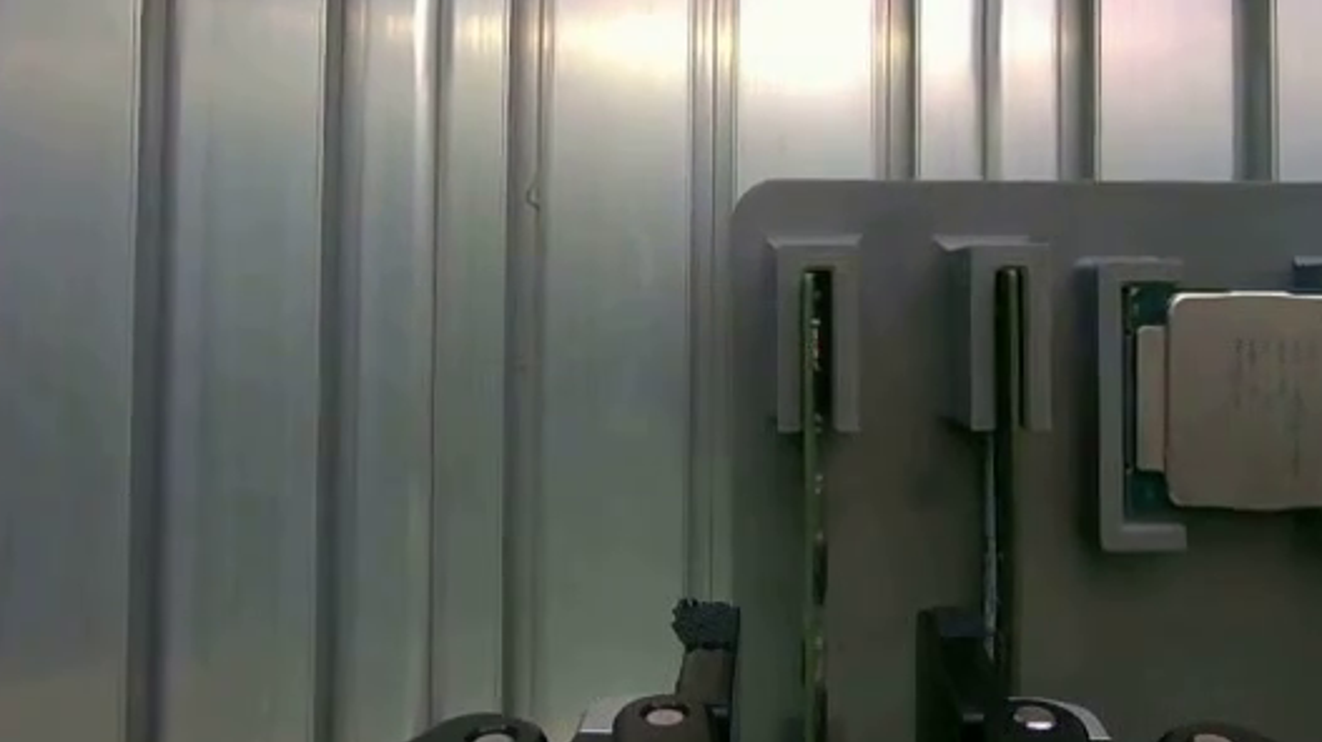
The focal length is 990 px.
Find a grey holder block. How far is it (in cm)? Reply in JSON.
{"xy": [979, 261], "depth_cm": 18.6}
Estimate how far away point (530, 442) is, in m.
0.21
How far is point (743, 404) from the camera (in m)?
0.21
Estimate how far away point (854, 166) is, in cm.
21.5
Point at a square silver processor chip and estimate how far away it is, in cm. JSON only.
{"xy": [1260, 362], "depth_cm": 19.5}
